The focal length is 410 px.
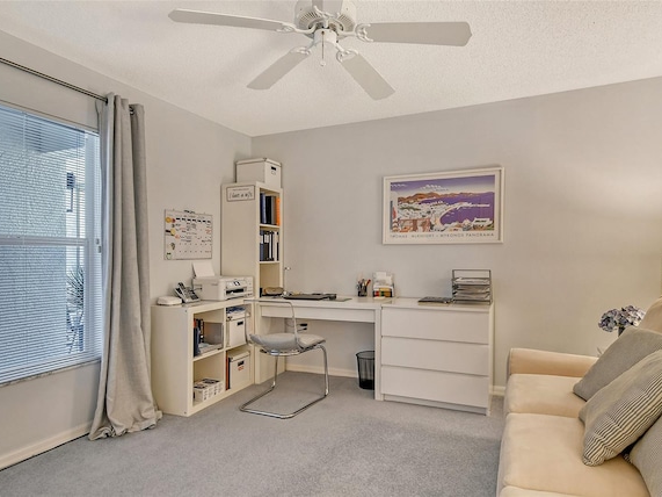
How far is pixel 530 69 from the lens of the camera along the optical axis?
105 inches

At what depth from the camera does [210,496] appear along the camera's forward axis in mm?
1933

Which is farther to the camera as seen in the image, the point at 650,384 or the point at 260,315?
the point at 260,315

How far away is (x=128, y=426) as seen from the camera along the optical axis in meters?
2.65

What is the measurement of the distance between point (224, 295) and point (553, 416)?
2.46m

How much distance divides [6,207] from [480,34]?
2784mm

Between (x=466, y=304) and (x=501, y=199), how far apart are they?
3.00ft

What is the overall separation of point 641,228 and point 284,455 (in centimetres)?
287

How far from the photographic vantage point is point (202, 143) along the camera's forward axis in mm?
3635

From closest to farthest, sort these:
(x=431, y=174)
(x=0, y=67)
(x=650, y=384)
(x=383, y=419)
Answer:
(x=650, y=384) → (x=0, y=67) → (x=383, y=419) → (x=431, y=174)

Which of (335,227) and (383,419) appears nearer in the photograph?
(383,419)

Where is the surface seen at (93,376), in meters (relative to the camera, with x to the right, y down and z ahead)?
(-1.55, 0.84, 2.72)

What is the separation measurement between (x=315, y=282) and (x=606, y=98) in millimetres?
2797

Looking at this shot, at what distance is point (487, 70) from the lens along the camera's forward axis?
8.85 ft

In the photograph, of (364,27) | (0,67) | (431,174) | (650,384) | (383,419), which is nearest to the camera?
(650,384)

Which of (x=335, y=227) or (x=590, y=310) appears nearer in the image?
(x=590, y=310)

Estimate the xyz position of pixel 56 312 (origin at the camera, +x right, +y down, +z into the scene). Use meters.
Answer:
(-1.68, 0.39, 2.55)

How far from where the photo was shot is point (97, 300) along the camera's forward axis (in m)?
2.75

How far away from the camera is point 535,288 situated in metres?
3.16

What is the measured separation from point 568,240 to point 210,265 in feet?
9.74

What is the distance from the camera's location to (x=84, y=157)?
8.88ft

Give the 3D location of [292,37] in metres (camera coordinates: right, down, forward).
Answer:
(-0.22, -1.20, 2.33)

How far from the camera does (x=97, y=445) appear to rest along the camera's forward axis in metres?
2.48
